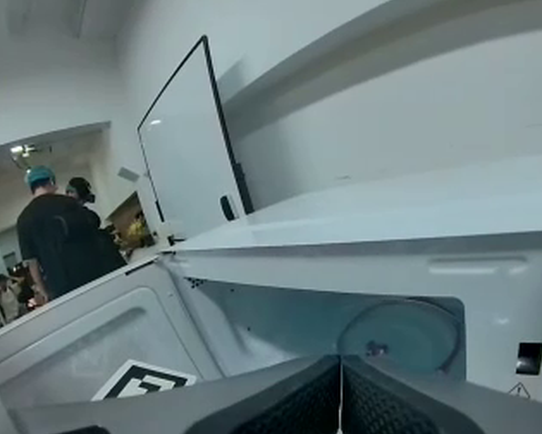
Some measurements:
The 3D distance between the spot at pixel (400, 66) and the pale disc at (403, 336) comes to 85.4 cm.
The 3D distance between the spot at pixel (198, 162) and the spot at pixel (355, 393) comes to 136.9 cm.
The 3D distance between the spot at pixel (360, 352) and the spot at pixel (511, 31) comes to 91.5 cm.
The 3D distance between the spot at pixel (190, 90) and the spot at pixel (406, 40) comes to 98.0 cm.
